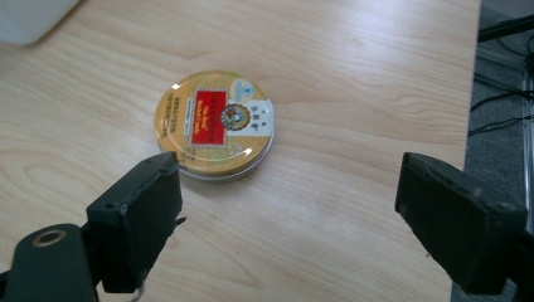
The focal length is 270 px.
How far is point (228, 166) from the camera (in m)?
0.148
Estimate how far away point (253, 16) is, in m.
0.228
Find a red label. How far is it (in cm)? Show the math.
Location: (215, 123)
Edges: (194, 116), (220, 118)
Apparent size = √((220 - 194)² + (118 - 116)²) = 26 px
Real size ≈ 1.5 cm
Depth = focal length · real size / apparent size = 270 · 1.5 / 26 = 15.6 cm
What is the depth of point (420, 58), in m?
0.221
